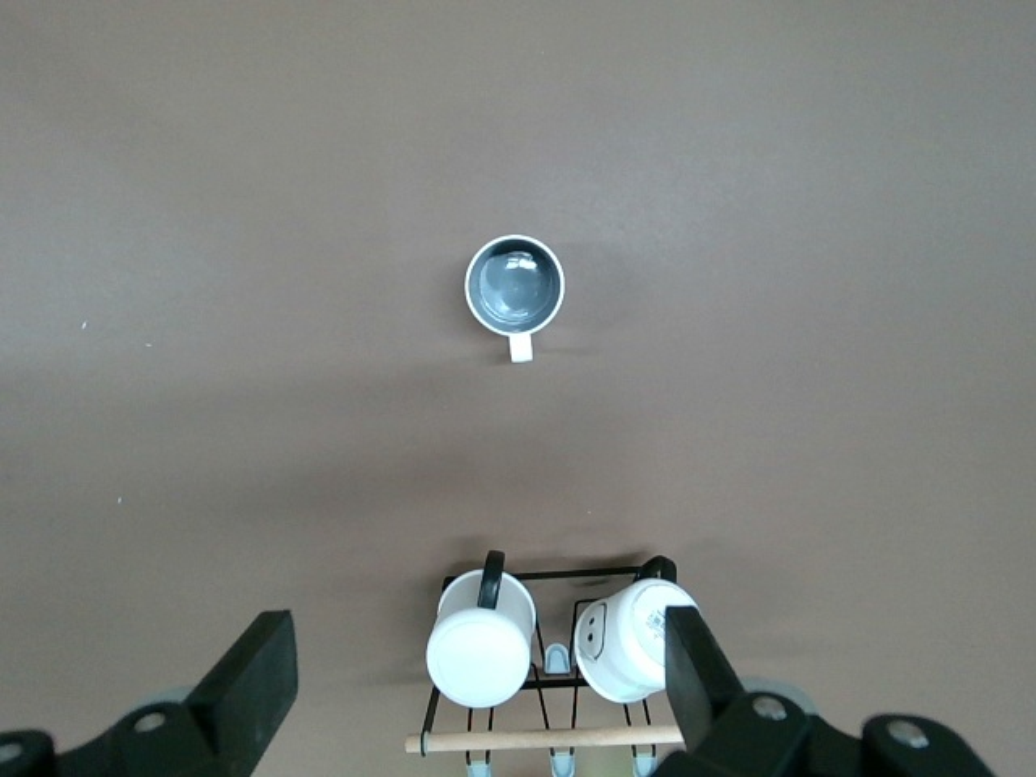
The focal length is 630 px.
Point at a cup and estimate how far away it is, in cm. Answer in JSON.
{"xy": [515, 275], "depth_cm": 59.4}
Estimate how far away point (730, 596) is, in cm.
66.8
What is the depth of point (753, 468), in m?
0.642
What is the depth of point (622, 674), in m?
0.526
